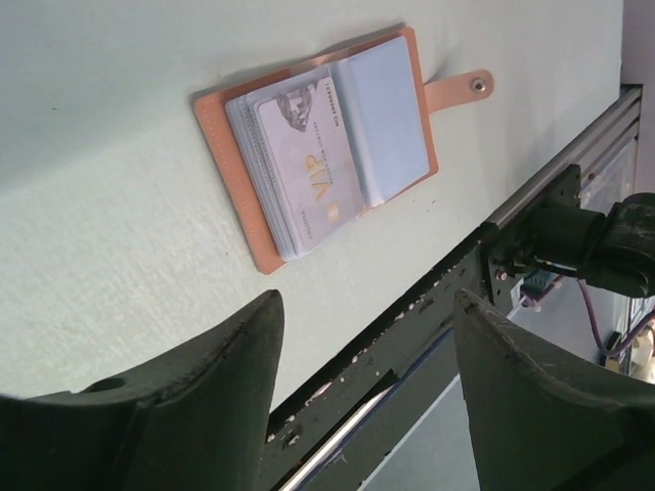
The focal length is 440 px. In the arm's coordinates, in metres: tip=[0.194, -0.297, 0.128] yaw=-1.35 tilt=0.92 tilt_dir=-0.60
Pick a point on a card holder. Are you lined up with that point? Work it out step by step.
Card holder: pixel (461, 89)
Going straight down, the gripper lands at: (210, 232)
Offset right in the image ~ 0.188 m
Offset up in the image ~ 0.076 m
Image right, in the arm's axes = (cos(yaw), sin(yaw)) = (cos(-1.35), sin(-1.35)) = (0.219, -0.976)
Image up, in the arm's axes = (-sin(yaw), cos(yaw)) = (0.976, 0.219)
Move = offset right * image right + offset up * image up = 0.188 * (0.219, -0.976) + 0.076 * (0.976, 0.219) = (0.115, -0.167) m
Target = tip + move = (0.194, -0.297) + (0.115, -0.167) = (0.309, -0.464) m
Distance to move = sqrt(0.115**2 + (-0.167)**2) = 0.203 m
Lined up (within 0.02 m)? 0.203 >= 0.02, so no
